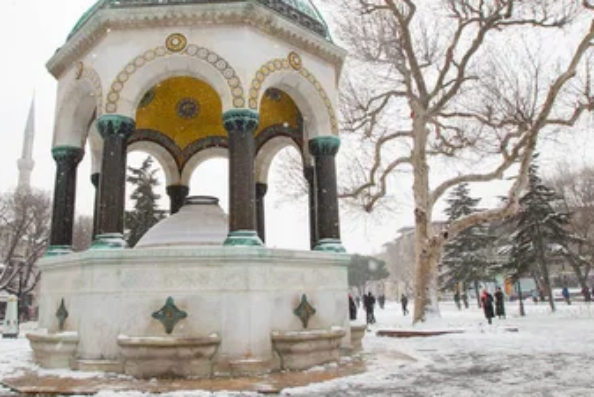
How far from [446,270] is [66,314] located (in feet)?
130

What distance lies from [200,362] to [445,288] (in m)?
40.1

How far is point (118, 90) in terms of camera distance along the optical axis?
8109mm

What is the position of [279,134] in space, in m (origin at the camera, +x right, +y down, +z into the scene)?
(-0.43, -1.44, 11.20)

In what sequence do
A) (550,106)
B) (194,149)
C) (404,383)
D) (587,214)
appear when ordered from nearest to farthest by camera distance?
(404,383)
(194,149)
(550,106)
(587,214)

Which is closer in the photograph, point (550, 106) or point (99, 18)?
point (99, 18)

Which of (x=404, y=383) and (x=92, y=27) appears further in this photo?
(x=92, y=27)

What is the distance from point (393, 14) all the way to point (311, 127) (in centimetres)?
984

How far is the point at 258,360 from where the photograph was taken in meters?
6.99

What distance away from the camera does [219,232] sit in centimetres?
943

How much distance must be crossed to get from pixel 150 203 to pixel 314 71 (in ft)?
79.8

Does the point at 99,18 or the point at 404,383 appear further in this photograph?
the point at 99,18

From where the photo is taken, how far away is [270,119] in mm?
11209

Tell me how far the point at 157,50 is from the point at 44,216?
1386 inches

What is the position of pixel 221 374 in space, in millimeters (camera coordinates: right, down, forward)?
(-1052, 2375, 6877)

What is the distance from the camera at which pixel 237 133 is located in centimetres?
818

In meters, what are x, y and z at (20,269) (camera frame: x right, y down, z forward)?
(-22.05, 5.56, 38.52)

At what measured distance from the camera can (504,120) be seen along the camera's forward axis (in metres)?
18.5

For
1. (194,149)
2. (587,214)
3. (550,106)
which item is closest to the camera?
(194,149)

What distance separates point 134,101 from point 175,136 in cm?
359

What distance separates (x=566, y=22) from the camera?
17400mm

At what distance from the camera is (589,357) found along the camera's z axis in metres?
8.80

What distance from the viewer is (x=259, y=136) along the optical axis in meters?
11.2
